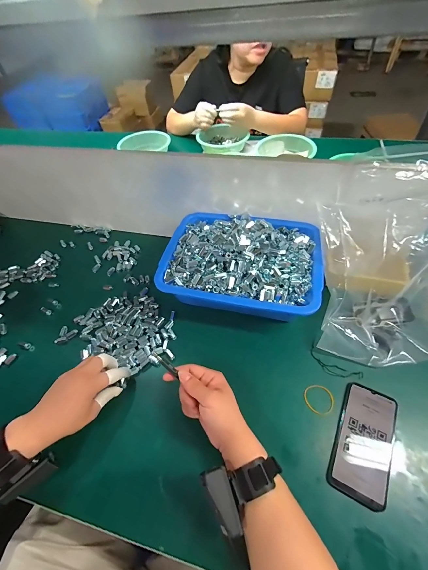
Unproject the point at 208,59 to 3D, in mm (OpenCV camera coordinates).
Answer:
(-20, -885, 1009)

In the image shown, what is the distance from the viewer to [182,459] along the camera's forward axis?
38.7 centimetres

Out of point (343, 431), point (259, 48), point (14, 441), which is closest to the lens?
point (14, 441)

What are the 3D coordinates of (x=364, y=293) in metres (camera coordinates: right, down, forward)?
(0.281, 0.016, 0.483)

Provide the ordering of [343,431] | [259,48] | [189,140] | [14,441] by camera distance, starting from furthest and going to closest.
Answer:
[189,140]
[259,48]
[343,431]
[14,441]

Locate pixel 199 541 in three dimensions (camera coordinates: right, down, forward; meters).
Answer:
(-0.019, 0.324, 0.325)

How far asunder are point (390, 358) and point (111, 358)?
1.597 feet

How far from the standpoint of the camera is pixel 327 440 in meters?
0.388

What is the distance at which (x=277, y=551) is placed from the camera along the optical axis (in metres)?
0.287

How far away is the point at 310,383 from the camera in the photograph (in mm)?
443

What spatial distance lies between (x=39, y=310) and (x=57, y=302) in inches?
1.52

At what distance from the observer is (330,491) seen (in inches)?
13.82

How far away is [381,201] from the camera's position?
1.421 feet

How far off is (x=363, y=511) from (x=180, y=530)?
240mm

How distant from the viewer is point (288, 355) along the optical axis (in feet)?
1.603

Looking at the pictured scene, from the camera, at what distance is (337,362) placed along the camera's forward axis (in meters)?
0.461

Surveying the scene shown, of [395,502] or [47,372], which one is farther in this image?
[47,372]

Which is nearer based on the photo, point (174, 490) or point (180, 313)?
point (174, 490)

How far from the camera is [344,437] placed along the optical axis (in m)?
0.387

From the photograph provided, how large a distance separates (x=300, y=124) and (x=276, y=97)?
0.173 meters

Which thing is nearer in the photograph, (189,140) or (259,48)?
(259,48)

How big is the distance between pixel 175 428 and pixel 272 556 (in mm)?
193

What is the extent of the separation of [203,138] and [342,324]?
876 millimetres
